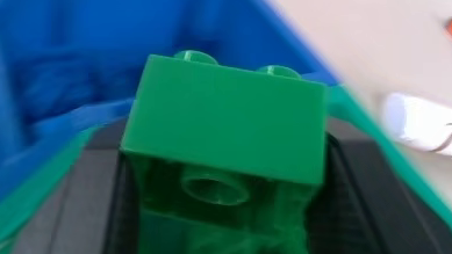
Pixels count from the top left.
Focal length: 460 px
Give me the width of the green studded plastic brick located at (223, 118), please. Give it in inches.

About 1.3 in

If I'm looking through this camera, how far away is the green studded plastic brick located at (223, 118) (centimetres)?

About 7.6 cm

